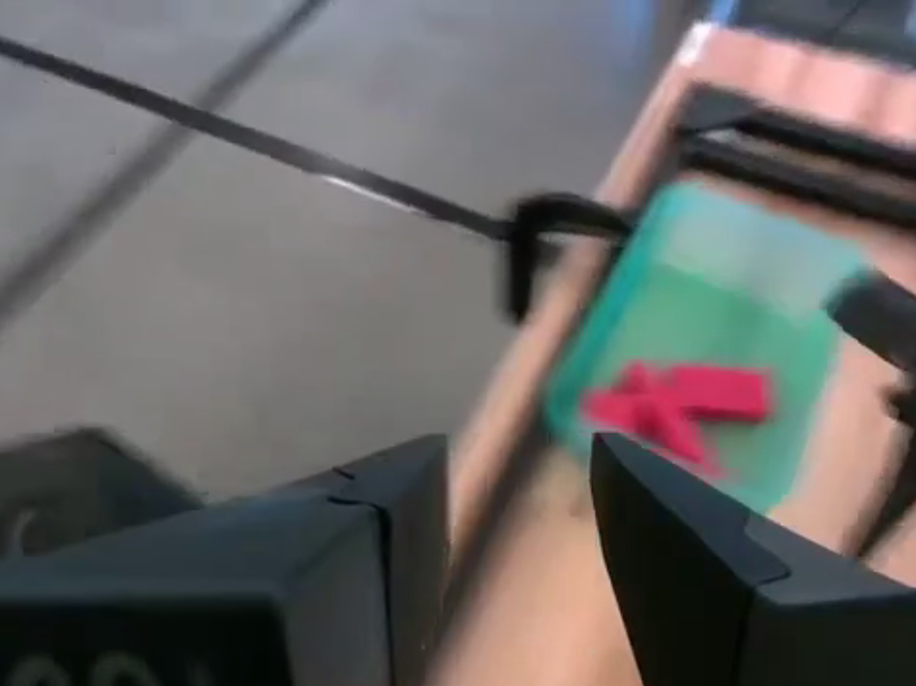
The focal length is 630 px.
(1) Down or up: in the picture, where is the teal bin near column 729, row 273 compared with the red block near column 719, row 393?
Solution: up
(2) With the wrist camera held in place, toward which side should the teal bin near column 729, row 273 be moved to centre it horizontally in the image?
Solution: left
